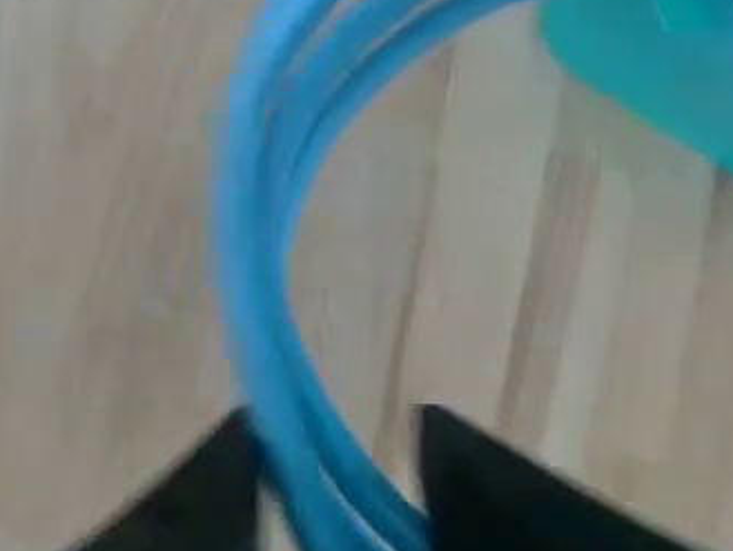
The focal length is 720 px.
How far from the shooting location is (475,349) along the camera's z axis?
0.798ft

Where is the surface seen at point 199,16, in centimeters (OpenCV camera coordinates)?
(-4.2, -6.5, 17.9)

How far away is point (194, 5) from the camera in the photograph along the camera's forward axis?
7.02 inches

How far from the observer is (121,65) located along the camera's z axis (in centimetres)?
16.8

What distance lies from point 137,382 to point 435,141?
116 mm

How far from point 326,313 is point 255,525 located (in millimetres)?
131

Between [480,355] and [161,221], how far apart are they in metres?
0.118

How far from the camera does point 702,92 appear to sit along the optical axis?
257mm

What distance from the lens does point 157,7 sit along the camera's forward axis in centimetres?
17.2

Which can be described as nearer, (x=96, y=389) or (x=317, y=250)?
(x=96, y=389)

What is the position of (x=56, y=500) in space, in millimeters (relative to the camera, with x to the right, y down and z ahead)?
(-74, 54, 163)

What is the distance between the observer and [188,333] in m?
0.181

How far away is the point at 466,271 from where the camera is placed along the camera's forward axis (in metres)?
0.239

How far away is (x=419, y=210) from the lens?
0.225 metres

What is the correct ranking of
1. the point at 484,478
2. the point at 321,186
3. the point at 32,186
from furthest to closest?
1. the point at 321,186
2. the point at 32,186
3. the point at 484,478

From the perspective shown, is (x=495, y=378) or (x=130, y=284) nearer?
(x=130, y=284)

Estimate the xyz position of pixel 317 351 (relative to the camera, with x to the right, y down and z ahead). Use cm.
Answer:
(-1.4, 2.2, 20.5)

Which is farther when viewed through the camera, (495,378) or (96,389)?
(495,378)

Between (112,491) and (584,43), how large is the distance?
0.655 feet

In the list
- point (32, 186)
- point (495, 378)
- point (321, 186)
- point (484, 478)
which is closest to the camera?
point (484, 478)

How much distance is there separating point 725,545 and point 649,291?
136 millimetres

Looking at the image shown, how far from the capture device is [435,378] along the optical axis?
0.233 metres

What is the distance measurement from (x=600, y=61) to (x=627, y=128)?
0.038 metres
